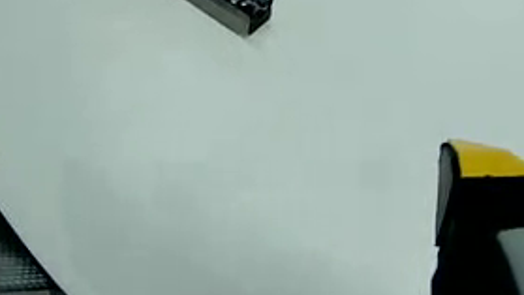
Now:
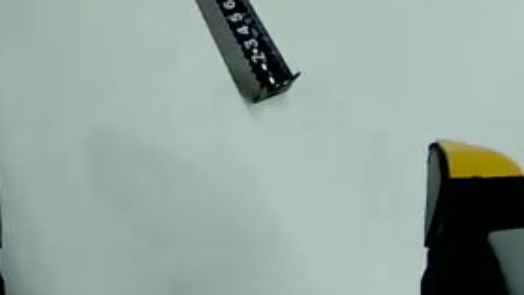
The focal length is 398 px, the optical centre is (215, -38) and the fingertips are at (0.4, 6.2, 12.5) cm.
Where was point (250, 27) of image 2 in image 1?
out of view
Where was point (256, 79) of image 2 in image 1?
[245, 15]
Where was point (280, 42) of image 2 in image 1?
out of view
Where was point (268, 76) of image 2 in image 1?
[252, 9]
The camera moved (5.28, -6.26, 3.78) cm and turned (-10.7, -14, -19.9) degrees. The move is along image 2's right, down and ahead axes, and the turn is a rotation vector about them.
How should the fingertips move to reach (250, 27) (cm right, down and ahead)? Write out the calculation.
In image 1: out of view, so can't triangulate
Estimated depth ≈ 23.8 cm
Right of the camera = (x - centre x) * depth / focal length = (250 - 215) * 23.8 / 398 = 2.1 cm
Down from the camera = (y - centre y) * depth / focal length = (27 - (-38)) * 23.8 / 398 = 3.9 cm
Offset = (right, down, depth) - fingertips = (2.1, 3.9, 23.8) - (0.4, 6.2, 12.5) = (1.7, -2.3, 11.3) cm
Between the fingers? no
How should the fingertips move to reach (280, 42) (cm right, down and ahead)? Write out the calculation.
In image 1: out of view, so can't triangulate
Estimated depth ≈ 25.0 cm
Right of the camera = (x - centre x) * depth / focal length = (280 - 215) * 25.0 / 398 = 4.1 cm
Down from the camera = (y - centre y) * depth / focal length = (42 - (-38)) * 25.0 / 398 = 5.0 cm
Offset = (right, down, depth) - fingertips = (4.1, 5.0, 25.0) - (0.4, 6.2, 12.5) = (3.7, -1.2, 12.5) cm
Between the fingers? no
